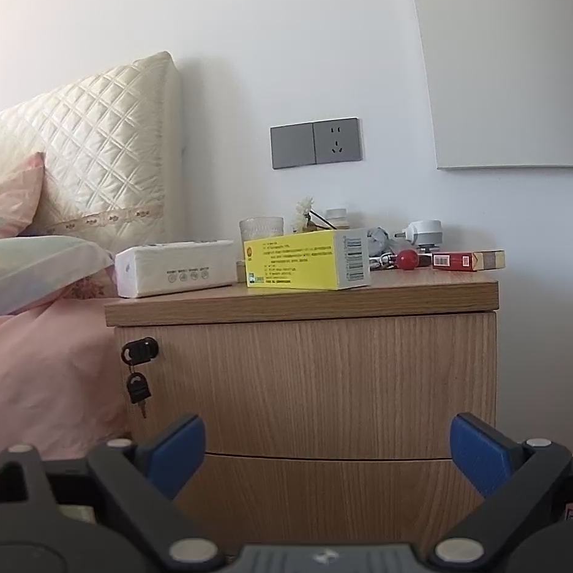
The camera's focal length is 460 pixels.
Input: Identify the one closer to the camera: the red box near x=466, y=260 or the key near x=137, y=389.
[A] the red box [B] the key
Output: [B]
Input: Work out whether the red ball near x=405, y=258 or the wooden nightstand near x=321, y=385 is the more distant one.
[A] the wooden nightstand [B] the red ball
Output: [B]
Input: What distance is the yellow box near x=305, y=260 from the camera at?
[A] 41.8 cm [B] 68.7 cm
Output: [A]
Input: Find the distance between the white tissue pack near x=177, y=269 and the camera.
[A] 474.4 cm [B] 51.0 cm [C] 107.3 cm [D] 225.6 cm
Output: [B]
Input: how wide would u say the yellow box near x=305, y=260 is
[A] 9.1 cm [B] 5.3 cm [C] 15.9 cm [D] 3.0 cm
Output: [B]
